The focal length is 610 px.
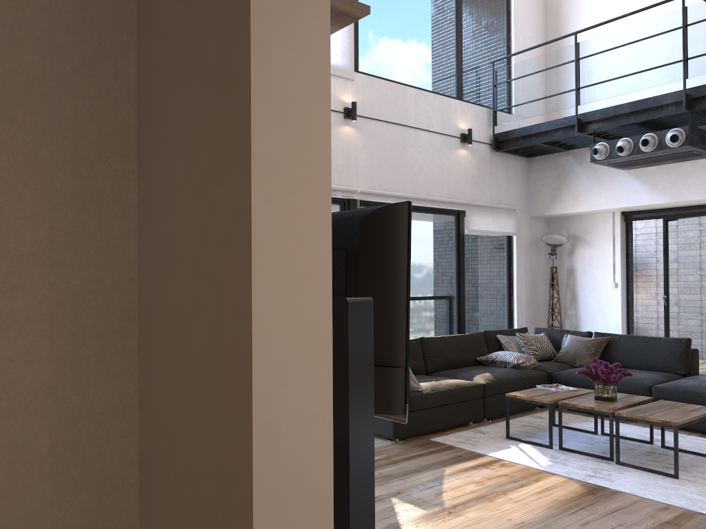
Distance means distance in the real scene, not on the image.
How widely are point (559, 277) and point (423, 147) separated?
2719mm

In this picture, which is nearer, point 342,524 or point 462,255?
point 342,524

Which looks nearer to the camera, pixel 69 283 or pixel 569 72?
pixel 69 283

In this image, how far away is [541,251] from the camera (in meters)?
7.98

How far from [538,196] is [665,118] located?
1923 mm

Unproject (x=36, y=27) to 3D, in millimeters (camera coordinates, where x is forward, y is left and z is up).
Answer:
(983, 509, 397)

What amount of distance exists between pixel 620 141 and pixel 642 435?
2912mm

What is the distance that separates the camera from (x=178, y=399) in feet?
3.10

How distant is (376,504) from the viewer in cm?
339

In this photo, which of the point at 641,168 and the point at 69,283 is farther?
the point at 641,168

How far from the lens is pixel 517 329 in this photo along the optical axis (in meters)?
6.91

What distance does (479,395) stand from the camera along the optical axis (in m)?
5.25

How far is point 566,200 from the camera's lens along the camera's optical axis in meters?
7.41

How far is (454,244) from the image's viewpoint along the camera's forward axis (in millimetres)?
7036

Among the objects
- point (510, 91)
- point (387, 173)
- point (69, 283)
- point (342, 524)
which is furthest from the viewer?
point (510, 91)

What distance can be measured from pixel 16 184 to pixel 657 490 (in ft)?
12.3

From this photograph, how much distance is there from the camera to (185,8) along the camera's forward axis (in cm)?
93

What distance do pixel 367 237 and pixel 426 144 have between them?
15.5 ft

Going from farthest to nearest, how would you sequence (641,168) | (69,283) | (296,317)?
(641,168) → (69,283) → (296,317)

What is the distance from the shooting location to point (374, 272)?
2.12m

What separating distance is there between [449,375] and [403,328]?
12.4 ft

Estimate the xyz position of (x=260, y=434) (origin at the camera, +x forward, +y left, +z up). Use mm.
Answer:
(775, 118, -204)

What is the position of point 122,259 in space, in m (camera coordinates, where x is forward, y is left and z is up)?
(1.06, 0.40, 0.03)
